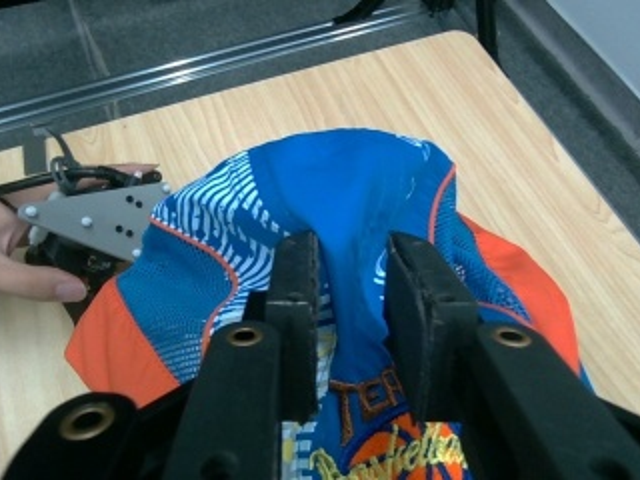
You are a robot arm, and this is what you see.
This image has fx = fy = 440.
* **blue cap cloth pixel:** column 355, row 215
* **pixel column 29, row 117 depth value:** 1163 mm
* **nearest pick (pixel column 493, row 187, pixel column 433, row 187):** pixel column 433, row 187
